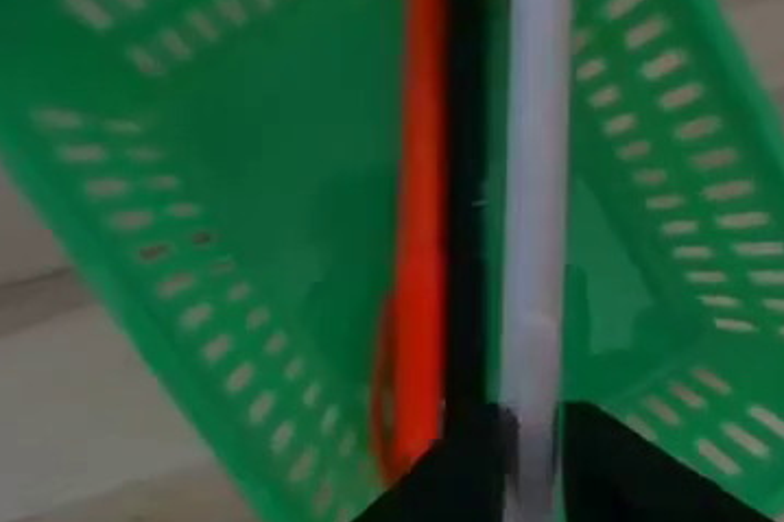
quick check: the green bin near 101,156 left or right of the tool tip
The green bin near 101,156? left.
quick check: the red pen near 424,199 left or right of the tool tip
The red pen near 424,199? left.
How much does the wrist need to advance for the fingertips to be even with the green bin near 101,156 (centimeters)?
Around 3.9 cm forward.
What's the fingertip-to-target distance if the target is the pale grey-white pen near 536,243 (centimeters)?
It's 3.2 cm.
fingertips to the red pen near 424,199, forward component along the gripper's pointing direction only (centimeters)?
6.2 cm ahead.
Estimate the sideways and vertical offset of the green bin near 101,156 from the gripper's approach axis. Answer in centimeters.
Shift 8.2 cm left and 3.8 cm up.
